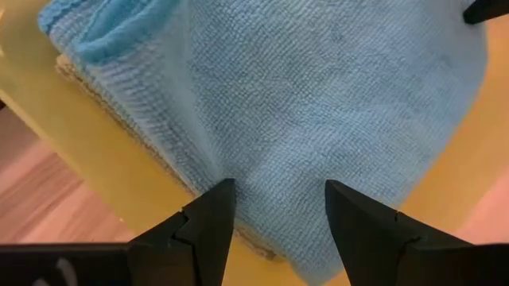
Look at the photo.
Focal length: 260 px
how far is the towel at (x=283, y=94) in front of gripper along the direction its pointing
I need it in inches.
0.9
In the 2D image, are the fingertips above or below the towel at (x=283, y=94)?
below
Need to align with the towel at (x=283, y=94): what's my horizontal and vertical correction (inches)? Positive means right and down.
[0.1, -1.4]
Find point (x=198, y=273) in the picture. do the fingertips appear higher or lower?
higher
